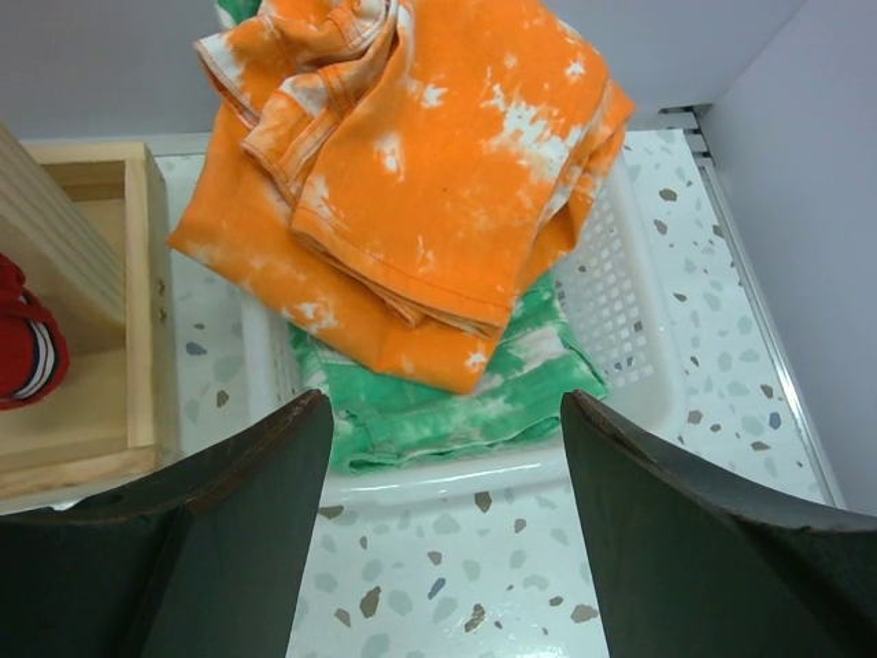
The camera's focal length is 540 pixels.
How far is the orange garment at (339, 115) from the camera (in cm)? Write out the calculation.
Physical size ≈ 27.1 cm
Edges: (212, 37), (565, 253)
Size in pixels = √((565 − 212)² + (253 − 37)²) = 414 px
Depth = focal length × physical size / size in pixels = 540 × 27.1 / 414 = 35.3 cm
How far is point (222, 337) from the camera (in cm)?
40.3
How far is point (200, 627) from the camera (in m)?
0.074
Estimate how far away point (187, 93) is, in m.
0.434
